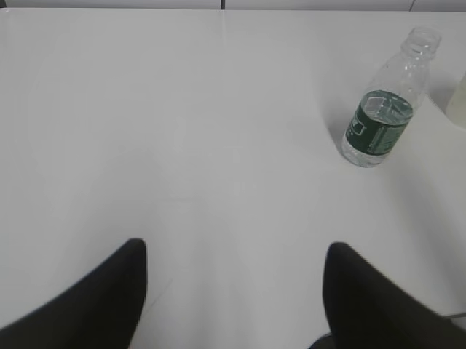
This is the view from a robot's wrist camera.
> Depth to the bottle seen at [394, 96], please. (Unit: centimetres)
38.0 cm
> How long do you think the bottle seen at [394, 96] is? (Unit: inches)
6.5 in
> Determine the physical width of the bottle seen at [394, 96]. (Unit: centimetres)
5.5 cm
